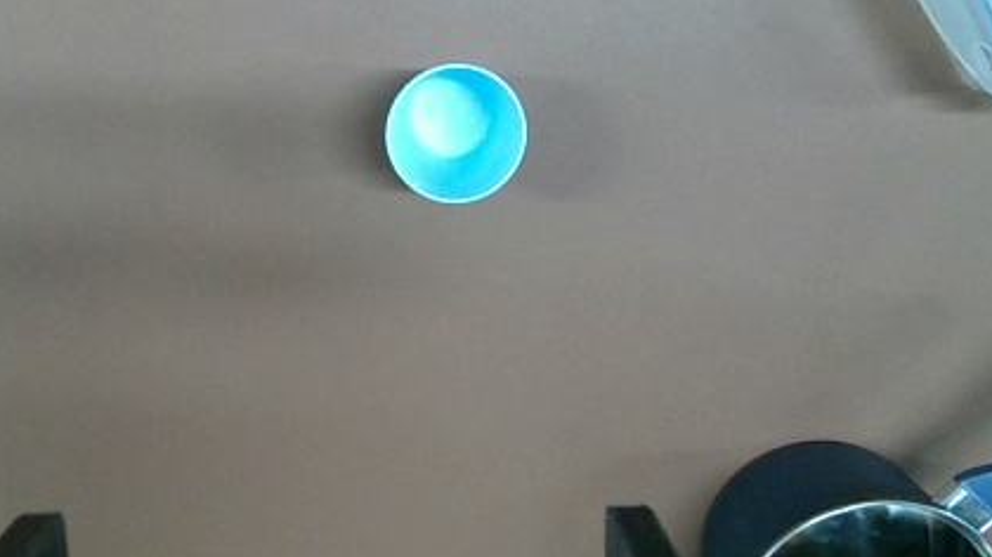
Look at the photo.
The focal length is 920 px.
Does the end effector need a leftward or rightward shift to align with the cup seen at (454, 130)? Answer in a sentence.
To center on the cup seen at (454, 130), the arm must translate right.
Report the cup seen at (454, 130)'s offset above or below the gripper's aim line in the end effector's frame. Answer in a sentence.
The up/down offset of the cup seen at (454, 130) from the tool axis, in the end effector's frame, is 1.9 inches up.
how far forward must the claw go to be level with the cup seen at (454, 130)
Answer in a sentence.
Looking down the gripper's axis, the fingertips are behind the cup seen at (454, 130) by 16.7 inches.
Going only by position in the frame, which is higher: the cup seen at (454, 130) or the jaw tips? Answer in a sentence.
In the frame, the cup seen at (454, 130) appears higher than the jaw tips.
